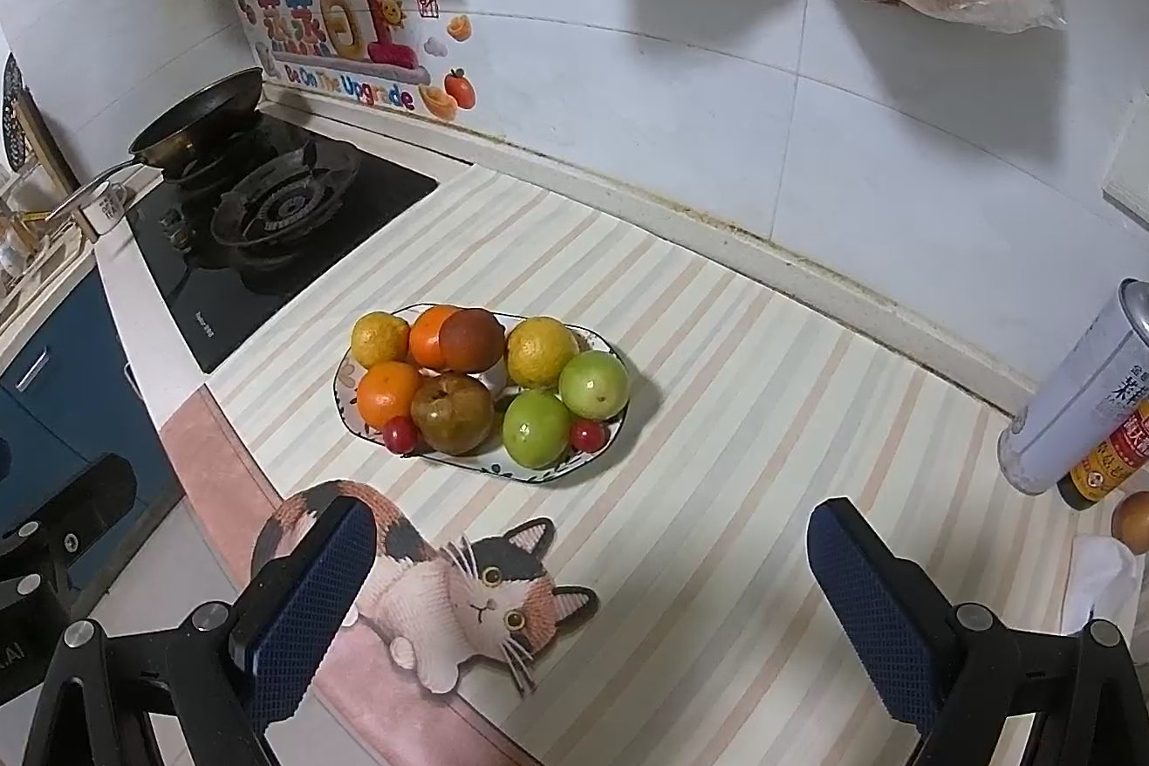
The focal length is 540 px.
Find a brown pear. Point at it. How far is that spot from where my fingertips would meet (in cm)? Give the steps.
Where the fingertips would meet: pixel (593, 498), depth ≈ 12.9 cm
Brown pear: pixel (451, 414), depth ≈ 40.0 cm
Forward = object depth - fingertip depth = 40.0 - 12.9 = 27.1 cm
Right of the fingertips ≈ -10.5 cm
Down from the fingertips ≈ 1.3 cm
Total distance = √(forward² + right² + down²) = √(27.1² + (-10.5)² + 1.3²) = 29.1 cm
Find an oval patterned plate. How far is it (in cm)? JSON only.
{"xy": [347, 421], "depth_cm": 44.8}
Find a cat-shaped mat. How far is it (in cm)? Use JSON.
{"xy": [454, 577], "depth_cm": 38.5}
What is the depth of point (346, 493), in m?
0.434
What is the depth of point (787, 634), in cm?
33.8
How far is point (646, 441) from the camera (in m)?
0.449
